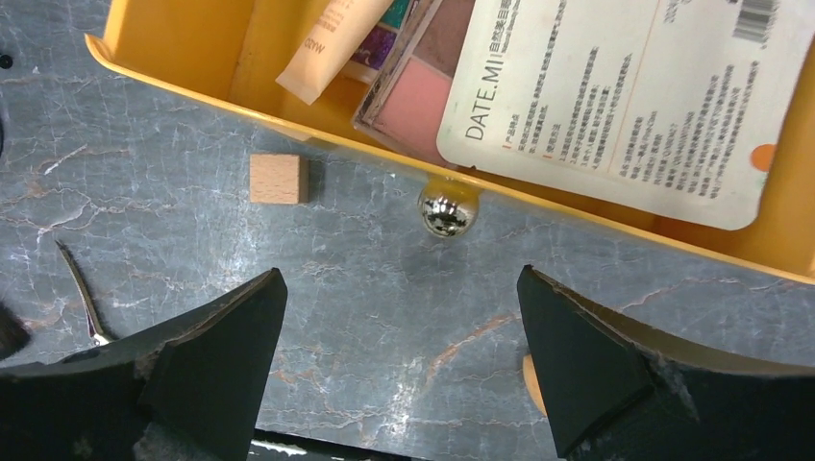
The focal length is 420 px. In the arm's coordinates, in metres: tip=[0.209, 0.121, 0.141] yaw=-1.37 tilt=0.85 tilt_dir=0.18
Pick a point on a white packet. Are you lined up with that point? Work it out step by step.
White packet: pixel (626, 96)
Where the gripper would land if lowered straight down: (399, 248)
Offset right in the image ≈ 0.081 m
Offset up in the image ≈ 0.064 m
Image right, in the arm's axes = (cos(yaw), sin(yaw)) = (cos(-1.37), sin(-1.37)) = (0.199, -0.980)
Image up, in the arm's axes = (-sin(yaw), cos(yaw)) = (0.980, 0.199)
Move = offset right * image right + offset up * image up = 0.081 * (0.199, -0.980) + 0.064 * (0.980, 0.199) = (0.079, -0.067) m
New position = tip + move = (0.209, 0.121) + (0.079, -0.067) = (0.288, 0.054) m
Distance to move = sqrt(0.079^2 + (-0.067)^2) = 0.104 m
Lined up (within 0.02 m)? 0.104 >= 0.02, so no
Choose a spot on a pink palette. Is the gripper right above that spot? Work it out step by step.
Pink palette: pixel (413, 91)
Where the gripper would land if lowered straight down: (399, 248)
Offset right in the image ≈ 0.006 m
Offset up in the image ≈ 0.071 m
Image right, in the arm's axes = (cos(yaw), sin(yaw)) = (cos(-1.37), sin(-1.37)) = (0.199, -0.980)
Image up, in the arm's axes = (-sin(yaw), cos(yaw)) = (0.980, 0.199)
Move = offset right * image right + offset up * image up = 0.006 * (0.199, -0.980) + 0.071 * (0.980, 0.199) = (0.071, 0.008) m
New position = tip + move = (0.209, 0.121) + (0.071, 0.008) = (0.280, 0.129) m
Distance to move = sqrt(0.071^2 + 0.008^2) = 0.071 m
Lined up (within 0.02 m)? 0.071 >= 0.02, so no
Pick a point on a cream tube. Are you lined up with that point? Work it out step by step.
Cream tube: pixel (331, 43)
Where the gripper would land if lowered straight down: (399, 248)
Offset right in the image ≈ -0.025 m
Offset up in the image ≈ 0.086 m
Image right, in the arm's axes = (cos(yaw), sin(yaw)) = (cos(-1.37), sin(-1.37)) = (0.199, -0.980)
Image up, in the arm's axes = (-sin(yaw), cos(yaw)) = (0.980, 0.199)
Move = offset right * image right + offset up * image up = -0.025 * (0.199, -0.980) + 0.086 * (0.980, 0.199) = (0.079, 0.042) m
New position = tip + move = (0.209, 0.121) + (0.079, 0.042) = (0.288, 0.163) m
Distance to move = sqrt(0.079^2 + 0.042^2) = 0.089 m
Lined up (within 0.02 m)? 0.089 >= 0.02, so no
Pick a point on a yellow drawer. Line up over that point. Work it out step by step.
Yellow drawer: pixel (174, 49)
Where the gripper would land if lowered straight down: (399, 248)
Offset right in the image ≈ -0.073 m
Offset up in the image ≈ 0.077 m
Image right, in the arm's axes = (cos(yaw), sin(yaw)) = (cos(-1.37), sin(-1.37)) = (0.199, -0.980)
Image up, in the arm's axes = (-sin(yaw), cos(yaw)) = (0.980, 0.199)
Move = offset right * image right + offset up * image up = -0.073 * (0.199, -0.980) + 0.077 * (0.980, 0.199) = (0.061, 0.087) m
New position = tip + move = (0.209, 0.121) + (0.061, 0.087) = (0.270, 0.208) m
Distance to move = sqrt(0.061^2 + 0.087^2) = 0.106 m
Lined up already (within 0.02 m)? 0.106 >= 0.02, so no
